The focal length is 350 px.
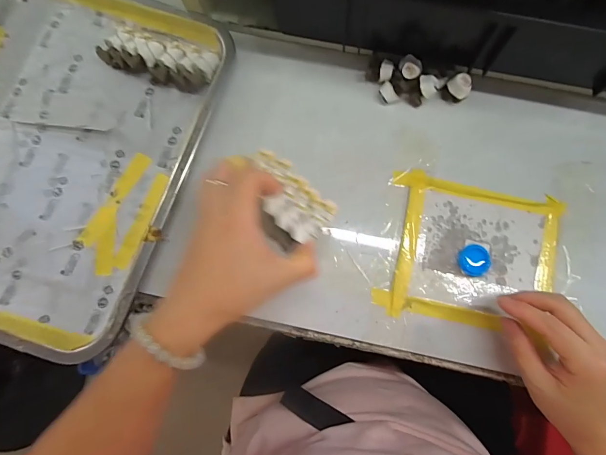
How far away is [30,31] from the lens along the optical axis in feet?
1.326

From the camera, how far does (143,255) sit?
331 millimetres

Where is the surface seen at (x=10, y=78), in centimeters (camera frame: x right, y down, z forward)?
(-30.0, -15.4, 39.6)

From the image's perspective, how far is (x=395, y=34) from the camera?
14.12 inches

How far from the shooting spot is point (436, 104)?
362 mm

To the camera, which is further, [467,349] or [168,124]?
[168,124]

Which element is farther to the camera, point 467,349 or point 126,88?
point 126,88

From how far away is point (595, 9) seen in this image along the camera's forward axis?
1.039ft

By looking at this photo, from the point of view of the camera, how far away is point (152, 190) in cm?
36.4

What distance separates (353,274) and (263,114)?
0.614 feet

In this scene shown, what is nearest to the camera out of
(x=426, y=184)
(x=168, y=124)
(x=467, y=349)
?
(x=467, y=349)

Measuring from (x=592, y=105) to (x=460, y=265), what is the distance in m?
0.226

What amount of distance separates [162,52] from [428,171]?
0.293 meters

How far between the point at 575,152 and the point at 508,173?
0.071m

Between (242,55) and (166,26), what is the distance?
8.7cm

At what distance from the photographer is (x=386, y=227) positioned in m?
0.341

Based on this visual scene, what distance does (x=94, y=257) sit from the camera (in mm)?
355

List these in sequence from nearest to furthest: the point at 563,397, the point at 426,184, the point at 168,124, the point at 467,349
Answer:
the point at 563,397 < the point at 467,349 < the point at 426,184 < the point at 168,124

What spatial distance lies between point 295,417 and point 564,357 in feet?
0.860

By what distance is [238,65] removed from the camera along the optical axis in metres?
0.376

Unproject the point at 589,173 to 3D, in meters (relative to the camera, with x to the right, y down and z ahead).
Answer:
(0.297, -0.055, 0.335)

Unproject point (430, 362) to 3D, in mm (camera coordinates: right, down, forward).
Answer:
(122, 127, 322)

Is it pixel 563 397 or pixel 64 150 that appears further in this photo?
pixel 64 150
